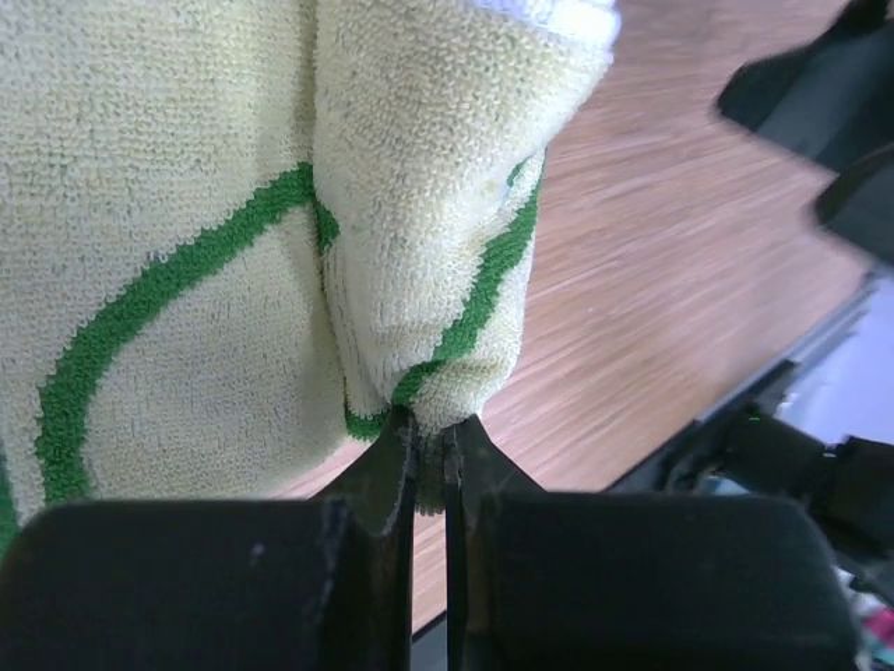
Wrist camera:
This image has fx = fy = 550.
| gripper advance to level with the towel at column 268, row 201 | 0.7 inches |
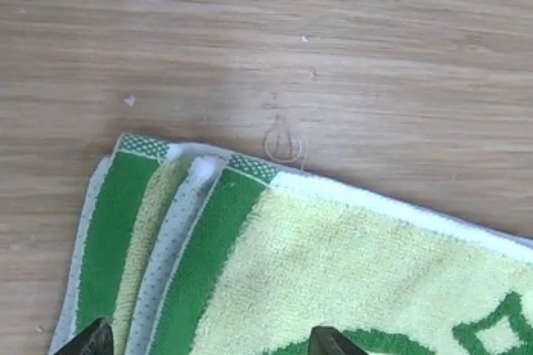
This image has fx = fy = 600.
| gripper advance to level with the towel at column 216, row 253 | 1.7 inches |
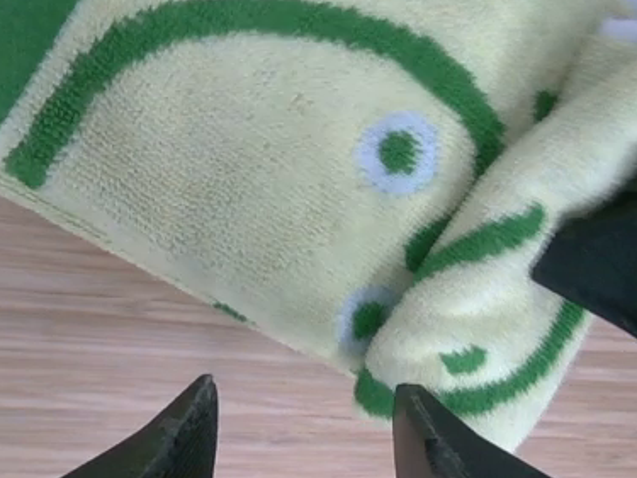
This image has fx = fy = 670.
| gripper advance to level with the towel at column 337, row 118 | 2.1 inches |
